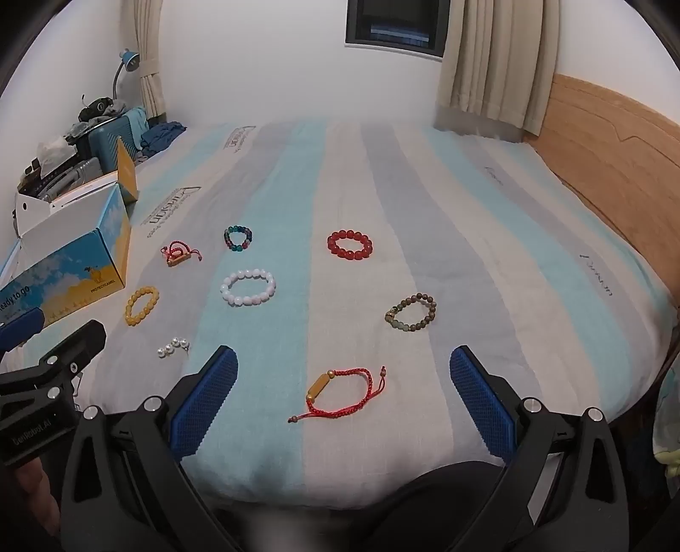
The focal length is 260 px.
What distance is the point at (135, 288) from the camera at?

322 mm or so.

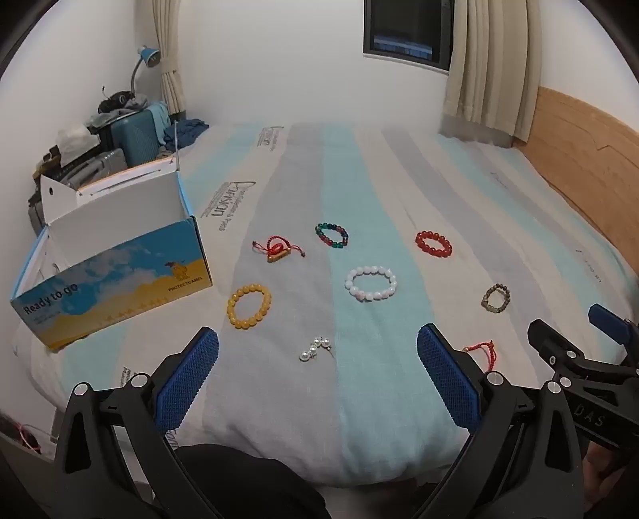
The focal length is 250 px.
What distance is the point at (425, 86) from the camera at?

977 mm or so.

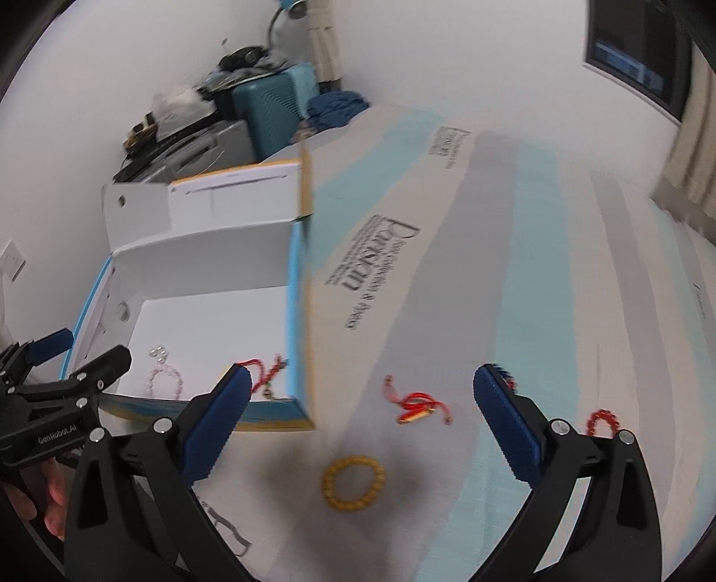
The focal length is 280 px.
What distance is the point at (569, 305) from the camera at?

392 mm or so.

